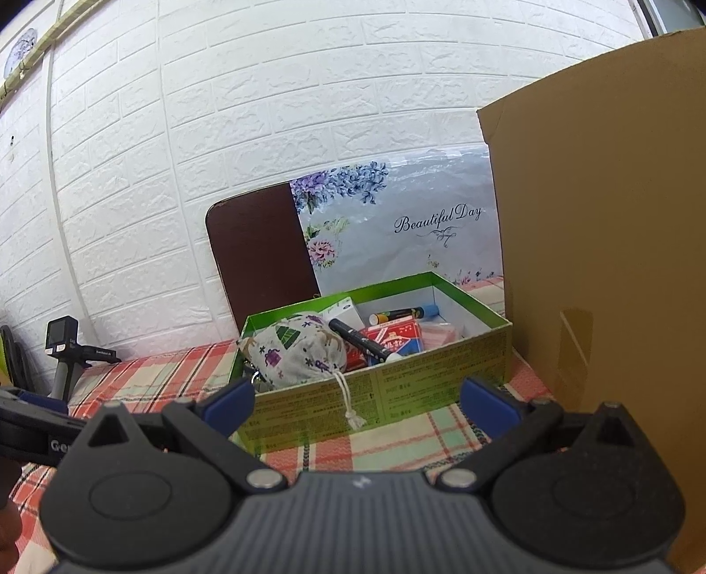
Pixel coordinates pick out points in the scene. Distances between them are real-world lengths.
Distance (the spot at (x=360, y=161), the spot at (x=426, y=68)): 0.232 metres
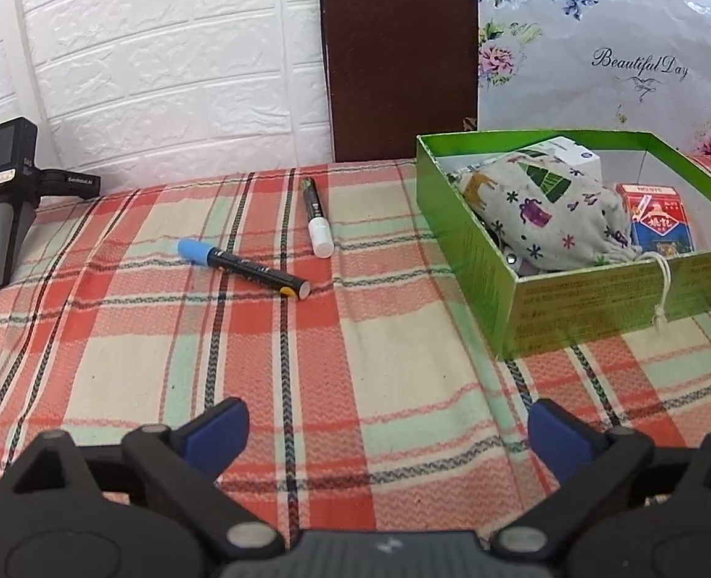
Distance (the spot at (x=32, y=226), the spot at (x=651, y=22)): 0.812 metres
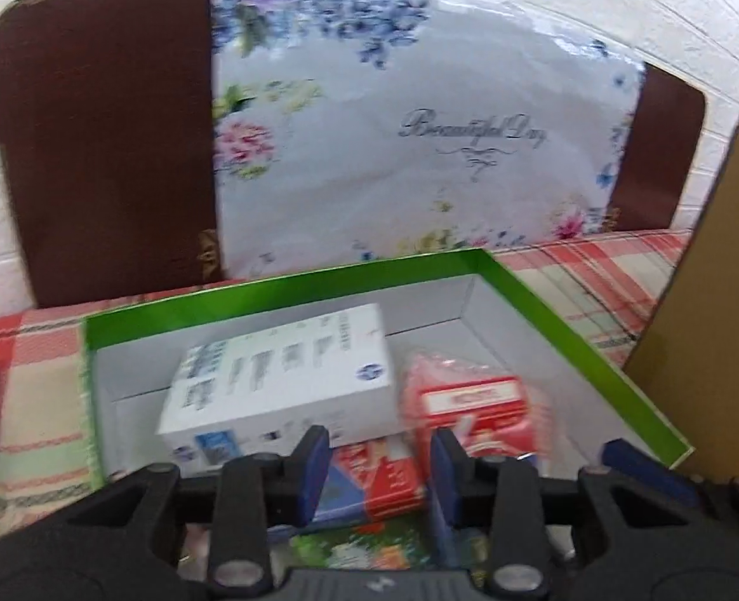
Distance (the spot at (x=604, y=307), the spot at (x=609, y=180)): 0.204 metres
